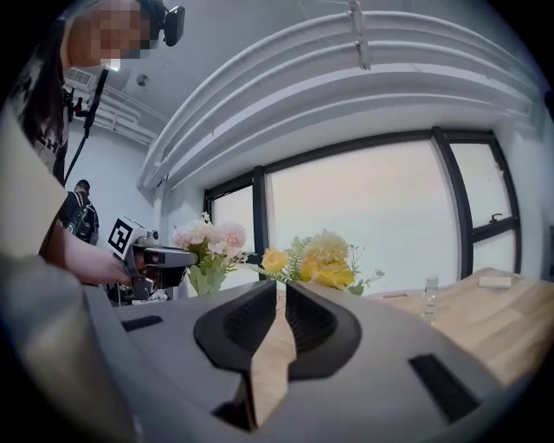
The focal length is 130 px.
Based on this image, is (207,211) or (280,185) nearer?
(280,185)

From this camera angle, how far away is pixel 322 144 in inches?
36.09

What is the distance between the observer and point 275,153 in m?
1.02

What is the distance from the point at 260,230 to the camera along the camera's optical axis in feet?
3.79

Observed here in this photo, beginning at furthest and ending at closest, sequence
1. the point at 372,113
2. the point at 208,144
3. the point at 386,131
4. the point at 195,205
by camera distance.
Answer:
the point at 195,205 → the point at 208,144 → the point at 386,131 → the point at 372,113

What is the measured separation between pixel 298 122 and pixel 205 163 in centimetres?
104.6

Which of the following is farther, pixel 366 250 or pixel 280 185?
pixel 280 185

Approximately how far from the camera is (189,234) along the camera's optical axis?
20.6 centimetres

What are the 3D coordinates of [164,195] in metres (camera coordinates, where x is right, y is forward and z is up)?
(-1.705, 1.570, 0.364)

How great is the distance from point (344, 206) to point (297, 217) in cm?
38.5

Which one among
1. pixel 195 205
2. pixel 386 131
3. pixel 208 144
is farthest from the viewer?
pixel 195 205

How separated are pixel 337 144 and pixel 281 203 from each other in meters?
0.68

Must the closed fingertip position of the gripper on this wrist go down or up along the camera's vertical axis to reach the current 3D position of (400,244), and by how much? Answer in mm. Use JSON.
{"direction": "down", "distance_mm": 116}

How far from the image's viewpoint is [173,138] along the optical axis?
36.50 inches

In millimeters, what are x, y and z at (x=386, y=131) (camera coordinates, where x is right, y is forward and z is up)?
(802, 698, 661)

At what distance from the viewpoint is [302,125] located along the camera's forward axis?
2.458 feet

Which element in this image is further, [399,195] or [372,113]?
[399,195]

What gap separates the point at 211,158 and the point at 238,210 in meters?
0.62

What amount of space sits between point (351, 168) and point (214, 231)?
1045 mm

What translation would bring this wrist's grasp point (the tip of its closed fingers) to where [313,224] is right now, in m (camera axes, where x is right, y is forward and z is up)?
(0.285, 0.918, 0.019)

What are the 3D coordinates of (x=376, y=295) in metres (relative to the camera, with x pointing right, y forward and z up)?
(0.470, 0.495, -0.365)

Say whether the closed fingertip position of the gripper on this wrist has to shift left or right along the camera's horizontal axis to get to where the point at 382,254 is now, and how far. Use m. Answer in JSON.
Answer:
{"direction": "right", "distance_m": 0.737}

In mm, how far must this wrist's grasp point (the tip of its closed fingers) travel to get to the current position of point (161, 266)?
226

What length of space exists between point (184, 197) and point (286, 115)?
143.3 centimetres

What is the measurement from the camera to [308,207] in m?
1.05

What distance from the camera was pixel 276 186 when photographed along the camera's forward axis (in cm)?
120.3

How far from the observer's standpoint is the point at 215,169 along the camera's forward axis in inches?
45.47
